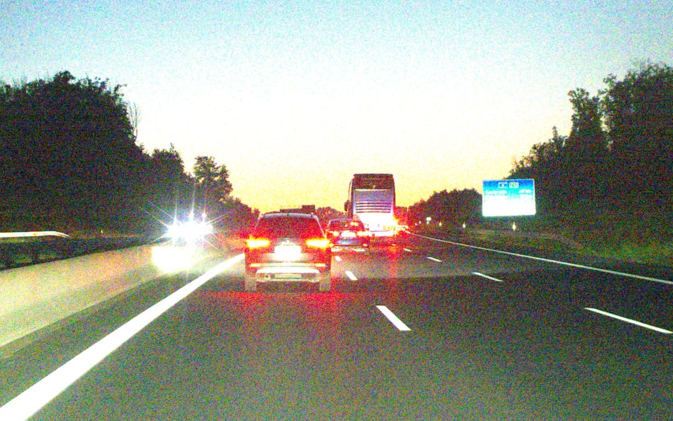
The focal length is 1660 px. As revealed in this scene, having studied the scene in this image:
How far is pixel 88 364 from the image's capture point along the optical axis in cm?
1701

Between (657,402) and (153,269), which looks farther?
(153,269)

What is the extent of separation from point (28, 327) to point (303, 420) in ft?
26.8

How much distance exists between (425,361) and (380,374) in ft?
4.95

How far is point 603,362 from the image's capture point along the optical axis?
58.6 ft

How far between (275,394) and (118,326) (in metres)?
8.59

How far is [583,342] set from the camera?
20.5 m

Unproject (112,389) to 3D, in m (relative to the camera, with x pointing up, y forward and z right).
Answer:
(-1.57, 14.51, -1.97)

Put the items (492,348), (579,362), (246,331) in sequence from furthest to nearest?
1. (246,331)
2. (492,348)
3. (579,362)

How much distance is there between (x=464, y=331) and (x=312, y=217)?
9.71 meters

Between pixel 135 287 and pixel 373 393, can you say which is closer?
pixel 373 393

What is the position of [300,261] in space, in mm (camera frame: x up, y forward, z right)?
(-960, 31387, -691)

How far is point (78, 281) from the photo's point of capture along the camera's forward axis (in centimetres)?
2574

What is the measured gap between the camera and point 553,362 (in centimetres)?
1785

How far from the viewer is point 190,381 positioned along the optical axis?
1538cm

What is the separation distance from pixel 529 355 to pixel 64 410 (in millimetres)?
7136

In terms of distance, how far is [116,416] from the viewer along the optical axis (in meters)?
12.6

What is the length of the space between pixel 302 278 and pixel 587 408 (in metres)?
18.1

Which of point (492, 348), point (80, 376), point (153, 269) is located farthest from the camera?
point (153, 269)

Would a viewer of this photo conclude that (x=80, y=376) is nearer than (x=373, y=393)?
No

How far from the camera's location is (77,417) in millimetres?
12533

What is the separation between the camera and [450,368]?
55.7ft

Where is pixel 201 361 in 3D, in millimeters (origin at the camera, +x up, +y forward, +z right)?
(-1582, 17363, -1423)
